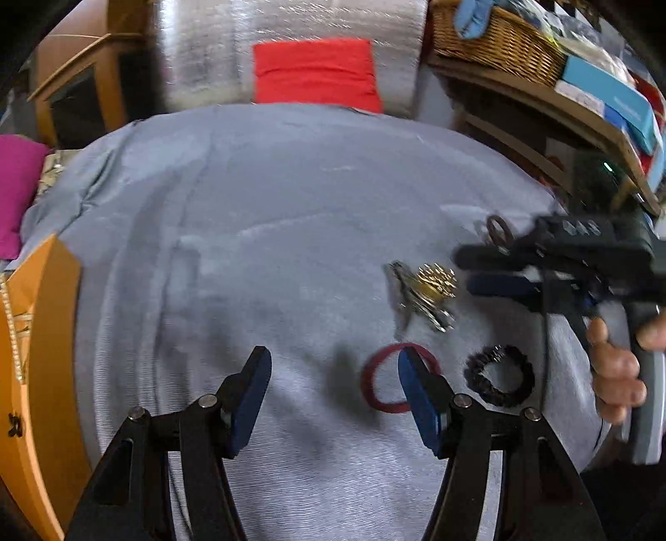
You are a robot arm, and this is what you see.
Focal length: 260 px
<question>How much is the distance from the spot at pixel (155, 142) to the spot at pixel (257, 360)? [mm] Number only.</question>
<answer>553</answer>
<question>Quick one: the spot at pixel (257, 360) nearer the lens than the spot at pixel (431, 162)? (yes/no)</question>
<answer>Yes.</answer>
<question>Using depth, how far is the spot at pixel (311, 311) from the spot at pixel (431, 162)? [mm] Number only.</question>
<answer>354</answer>
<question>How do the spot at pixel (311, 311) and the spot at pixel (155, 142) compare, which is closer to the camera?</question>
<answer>spot at pixel (311, 311)</answer>
